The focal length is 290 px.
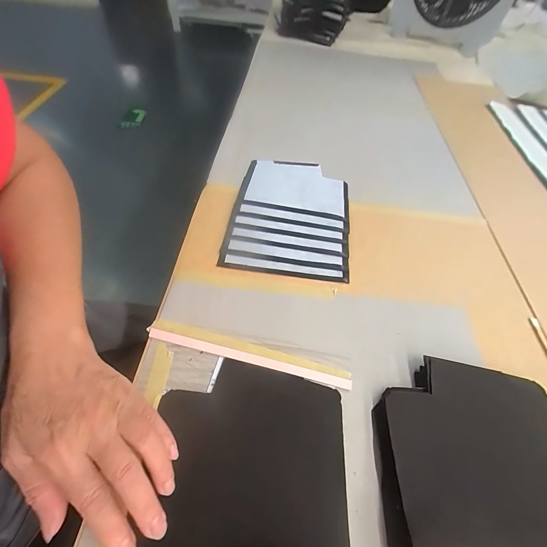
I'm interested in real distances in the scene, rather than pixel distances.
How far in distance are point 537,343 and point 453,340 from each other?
0.11 metres

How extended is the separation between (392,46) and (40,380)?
1133 millimetres

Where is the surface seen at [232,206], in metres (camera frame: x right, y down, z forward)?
(-0.062, -0.100, 0.433)

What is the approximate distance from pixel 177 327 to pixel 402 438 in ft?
0.80

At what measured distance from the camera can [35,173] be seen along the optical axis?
0.29 meters

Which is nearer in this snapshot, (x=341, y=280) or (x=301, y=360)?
(x=301, y=360)

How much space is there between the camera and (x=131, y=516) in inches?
8.02

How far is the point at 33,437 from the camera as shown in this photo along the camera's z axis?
201 millimetres

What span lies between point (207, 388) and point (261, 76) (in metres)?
1.16

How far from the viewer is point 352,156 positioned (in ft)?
4.01

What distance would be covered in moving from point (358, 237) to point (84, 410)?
485 millimetres

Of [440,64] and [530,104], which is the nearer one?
[530,104]

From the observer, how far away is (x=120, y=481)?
0.653 feet

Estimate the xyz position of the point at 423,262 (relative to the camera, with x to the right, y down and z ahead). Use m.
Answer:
(0.284, -0.022, 0.549)

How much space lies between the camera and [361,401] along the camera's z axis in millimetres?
291

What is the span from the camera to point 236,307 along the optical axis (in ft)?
1.12

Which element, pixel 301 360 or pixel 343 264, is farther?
pixel 343 264

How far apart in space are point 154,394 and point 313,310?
19.0 centimetres

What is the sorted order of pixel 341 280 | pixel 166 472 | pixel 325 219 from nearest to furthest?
pixel 166 472 → pixel 341 280 → pixel 325 219

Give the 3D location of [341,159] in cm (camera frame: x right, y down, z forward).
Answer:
(29.6, -49.6, 126.2)

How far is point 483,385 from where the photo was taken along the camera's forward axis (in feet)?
0.97

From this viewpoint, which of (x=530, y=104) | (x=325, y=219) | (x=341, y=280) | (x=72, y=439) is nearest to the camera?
(x=72, y=439)

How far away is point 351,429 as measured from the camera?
27.5 centimetres
